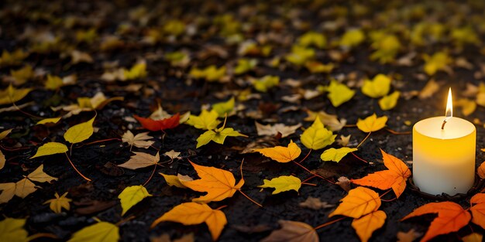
Input: How wide is the white candle at (444, 155) where the fingers would close on it, in mm? Just the number.
Output: 69
Input: How long is the white candle at (444, 155) at its longest point, in mm? Just the number.
Output: 118
Input: Who's farther from the camera here, the red leaf at (159, 122) or the autumn leaf at (213, 183)?
Output: red leaf
Input: Report the depth value at the green leaf at (283, 184). Report lengths in mm. Just the number.
Output: 719
